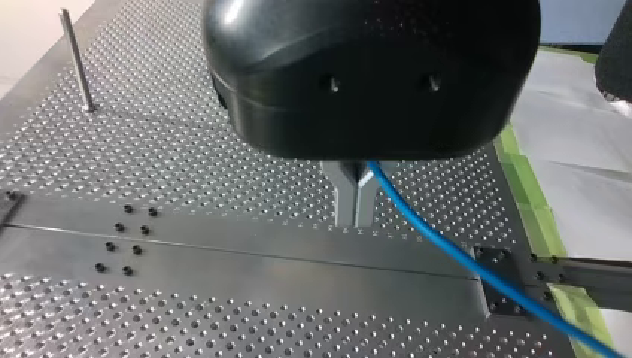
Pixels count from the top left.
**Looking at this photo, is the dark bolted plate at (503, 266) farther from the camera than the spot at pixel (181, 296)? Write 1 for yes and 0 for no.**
1

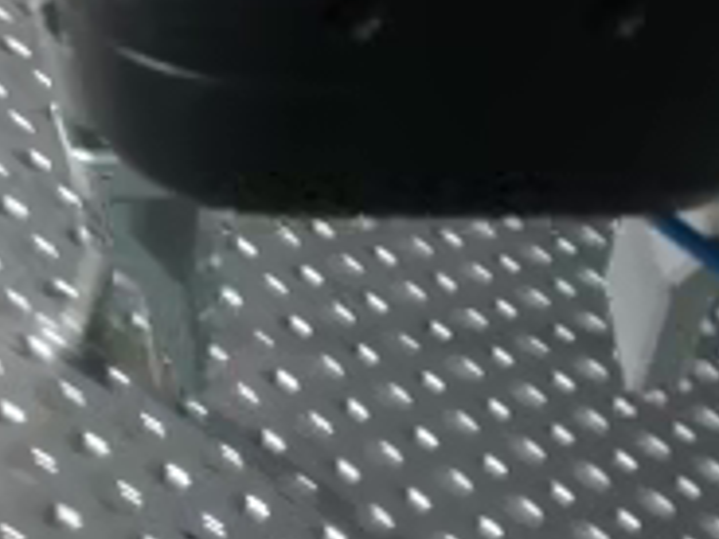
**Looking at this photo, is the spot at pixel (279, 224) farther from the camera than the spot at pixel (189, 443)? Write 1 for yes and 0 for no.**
1

